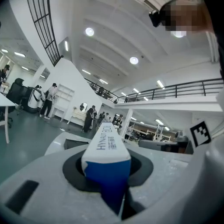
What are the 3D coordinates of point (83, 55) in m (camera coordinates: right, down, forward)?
(-2.773, -5.688, 4.974)

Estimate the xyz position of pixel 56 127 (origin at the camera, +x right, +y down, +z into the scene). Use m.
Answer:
(-2.219, 0.630, 2.128)

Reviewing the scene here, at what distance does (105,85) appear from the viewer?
30.190 feet

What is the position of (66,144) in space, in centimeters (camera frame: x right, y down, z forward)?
(-37.3, 27.7, 44.9)

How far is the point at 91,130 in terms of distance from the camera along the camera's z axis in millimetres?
4196

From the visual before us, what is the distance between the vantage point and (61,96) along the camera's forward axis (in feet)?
10.075

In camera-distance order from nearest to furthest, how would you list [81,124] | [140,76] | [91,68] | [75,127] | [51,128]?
1. [51,128]
2. [75,127]
3. [81,124]
4. [140,76]
5. [91,68]

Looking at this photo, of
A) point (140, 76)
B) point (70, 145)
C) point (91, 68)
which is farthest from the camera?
point (91, 68)

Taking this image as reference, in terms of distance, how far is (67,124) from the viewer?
3.069 meters

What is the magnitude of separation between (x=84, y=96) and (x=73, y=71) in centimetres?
173.0

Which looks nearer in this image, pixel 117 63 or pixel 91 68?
pixel 117 63

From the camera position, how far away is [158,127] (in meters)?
2.563

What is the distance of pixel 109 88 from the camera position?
953.6cm

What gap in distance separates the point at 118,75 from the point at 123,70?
907 millimetres

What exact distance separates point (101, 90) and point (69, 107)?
3619 mm

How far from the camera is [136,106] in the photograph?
4.100 metres

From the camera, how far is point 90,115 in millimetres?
3237

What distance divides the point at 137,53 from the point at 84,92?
15.699 ft

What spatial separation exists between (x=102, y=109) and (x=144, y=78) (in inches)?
192.12

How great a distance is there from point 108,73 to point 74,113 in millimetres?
6077

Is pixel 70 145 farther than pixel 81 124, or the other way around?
pixel 81 124

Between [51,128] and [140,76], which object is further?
[140,76]

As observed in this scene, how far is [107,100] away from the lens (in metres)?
6.232
